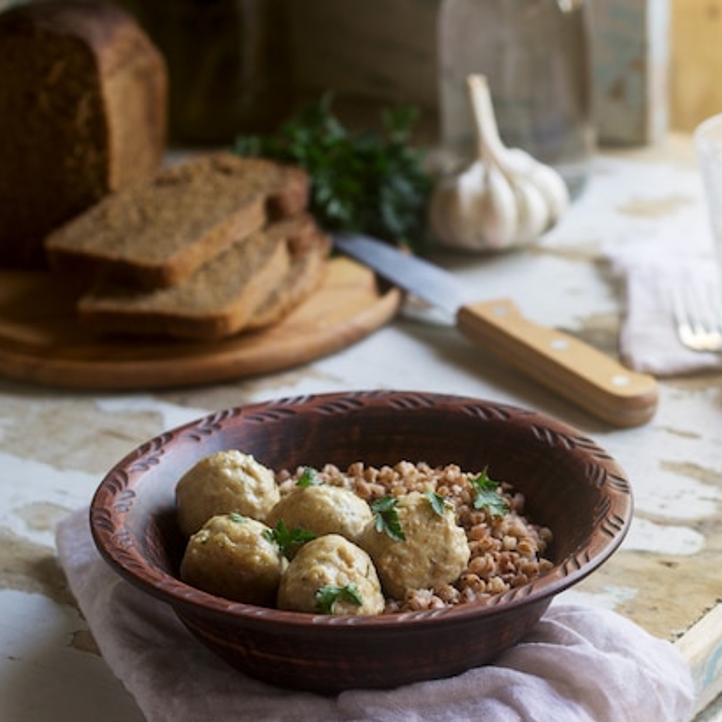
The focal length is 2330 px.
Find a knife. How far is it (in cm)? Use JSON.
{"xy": [517, 336], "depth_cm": 103.7}
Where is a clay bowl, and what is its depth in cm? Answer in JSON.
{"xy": [375, 440], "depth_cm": 87.9}
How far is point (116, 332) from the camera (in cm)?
107.6
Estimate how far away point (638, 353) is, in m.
1.047
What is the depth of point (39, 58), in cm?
114.2
